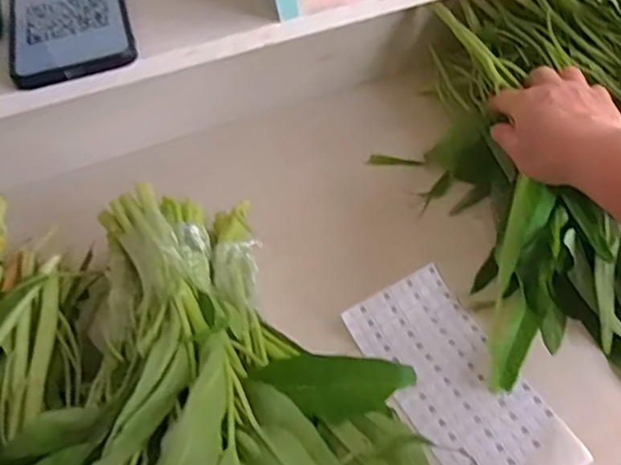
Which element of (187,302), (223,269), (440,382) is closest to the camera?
(187,302)

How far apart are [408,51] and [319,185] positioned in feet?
0.658

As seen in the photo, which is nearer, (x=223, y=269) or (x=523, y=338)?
(x=523, y=338)

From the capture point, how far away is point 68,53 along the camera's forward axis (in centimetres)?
43.8

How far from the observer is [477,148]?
22.58 inches

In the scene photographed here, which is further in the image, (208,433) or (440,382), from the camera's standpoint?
(440,382)

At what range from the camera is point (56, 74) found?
428 mm

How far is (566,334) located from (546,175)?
0.407 feet

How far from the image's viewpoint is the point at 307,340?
1.586 feet

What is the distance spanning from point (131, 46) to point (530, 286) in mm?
345

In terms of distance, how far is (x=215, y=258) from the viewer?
0.514 m

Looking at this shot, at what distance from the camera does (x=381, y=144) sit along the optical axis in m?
0.625

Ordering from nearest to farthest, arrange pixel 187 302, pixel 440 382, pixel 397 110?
pixel 187 302
pixel 440 382
pixel 397 110

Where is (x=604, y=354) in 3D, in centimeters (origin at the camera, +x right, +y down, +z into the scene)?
(21.6, 9.1, 43.0)

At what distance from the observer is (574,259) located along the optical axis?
46.9cm

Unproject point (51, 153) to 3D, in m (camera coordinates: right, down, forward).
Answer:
(-0.259, -0.082, 0.675)

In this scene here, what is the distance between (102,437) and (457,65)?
50.7cm

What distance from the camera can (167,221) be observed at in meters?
0.499

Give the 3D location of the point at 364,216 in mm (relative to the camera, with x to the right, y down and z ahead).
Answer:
(53, -15, 577)

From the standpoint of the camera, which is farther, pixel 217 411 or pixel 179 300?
pixel 179 300

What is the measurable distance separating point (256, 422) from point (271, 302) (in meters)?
0.167

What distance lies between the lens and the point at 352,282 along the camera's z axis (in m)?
0.528

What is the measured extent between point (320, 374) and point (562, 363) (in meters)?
0.186
